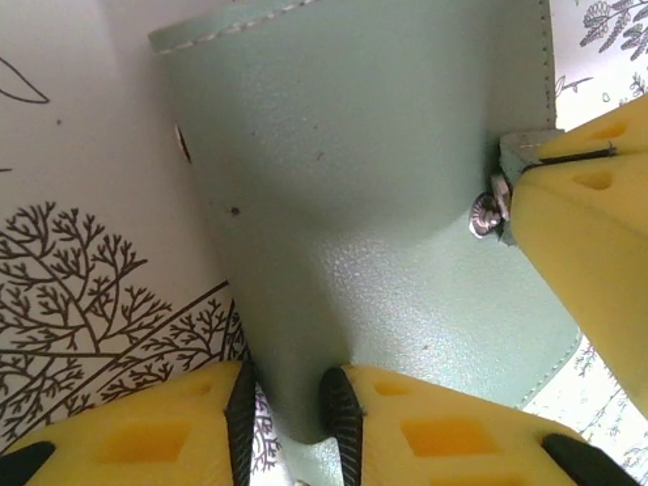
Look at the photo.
- which direction should the robot hand go, and how much, to face the snap stud seen at (491, 210) straight on
Measure in centimetres. Use signs: + is right and up.
= +4.1, +2.3
- which direction should the robot hand go, and how much, to face the grey-green card holder seen at (363, 144) straight on
Measure in centimetres. Count right and up as positive.
= +1.1, +4.1
- I need the approach-axis distance from the fingertips to the grey-green card holder seen at (363, 144). Measure in centimetres.
= 1.4
